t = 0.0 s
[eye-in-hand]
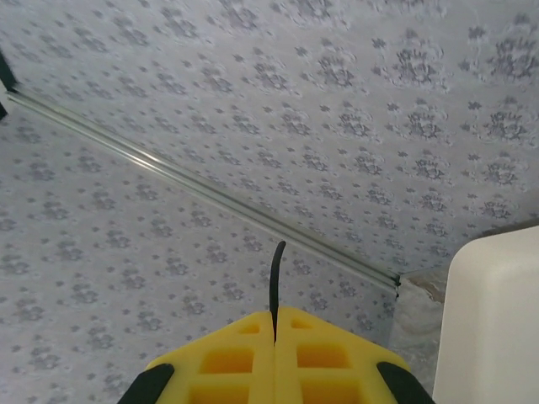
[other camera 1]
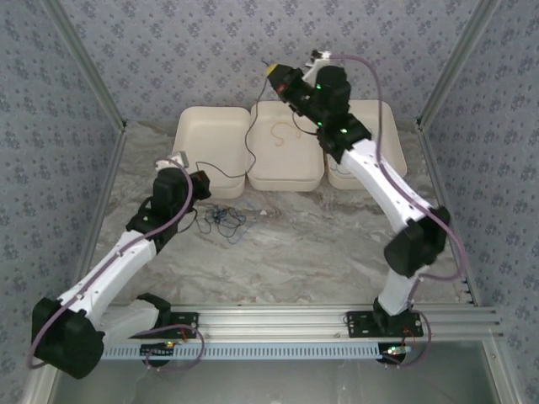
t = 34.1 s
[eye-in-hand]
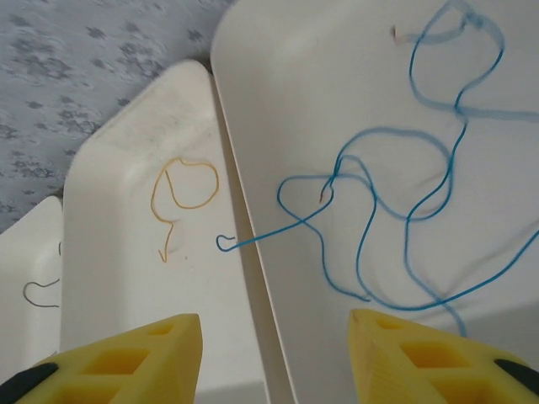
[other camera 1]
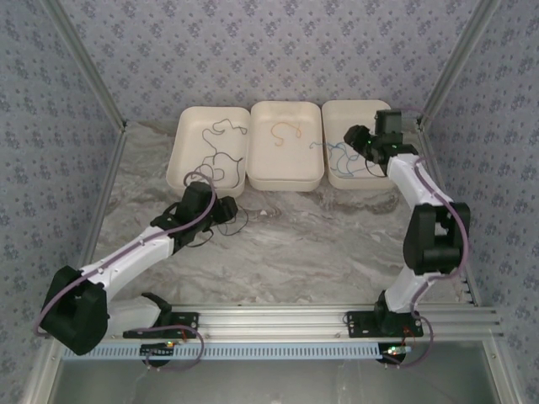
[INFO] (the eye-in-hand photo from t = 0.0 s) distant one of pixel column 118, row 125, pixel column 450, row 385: pixel column 118, row 125
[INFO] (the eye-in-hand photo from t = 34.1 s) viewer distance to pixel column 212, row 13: 0.303m
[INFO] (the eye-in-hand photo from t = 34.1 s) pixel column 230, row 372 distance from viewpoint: 0.300m
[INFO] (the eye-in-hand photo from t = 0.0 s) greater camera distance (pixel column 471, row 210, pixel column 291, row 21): pixel column 471, row 210
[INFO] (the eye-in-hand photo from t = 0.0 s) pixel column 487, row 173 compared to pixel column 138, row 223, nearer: pixel column 487, row 173
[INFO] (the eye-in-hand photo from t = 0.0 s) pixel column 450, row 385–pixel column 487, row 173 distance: 0.308m
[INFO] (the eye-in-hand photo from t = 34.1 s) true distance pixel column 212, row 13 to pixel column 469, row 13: 0.214m
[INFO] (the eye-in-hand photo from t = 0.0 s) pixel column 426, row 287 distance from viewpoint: 0.692m
